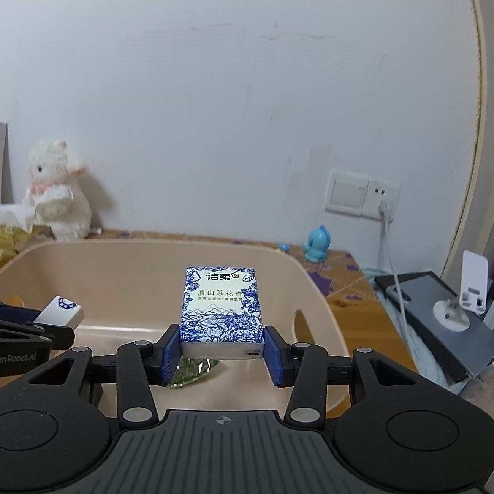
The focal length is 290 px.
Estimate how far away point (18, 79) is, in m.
0.444
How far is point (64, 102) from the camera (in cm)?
48.4
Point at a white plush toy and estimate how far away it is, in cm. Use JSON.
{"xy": [57, 198], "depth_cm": 46.3}
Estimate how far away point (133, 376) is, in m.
0.075
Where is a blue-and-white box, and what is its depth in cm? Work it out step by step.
Location: (221, 325)
Edges: (181, 313), (260, 313)
Size in pixels = 260 - 181 = 79 px
Physical size ≈ 4.0 cm
Distance = focal length * physical size / size in pixels = 290 * 4.0 / 79 = 14.7 cm
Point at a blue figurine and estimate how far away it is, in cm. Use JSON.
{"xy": [319, 241], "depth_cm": 51.6}
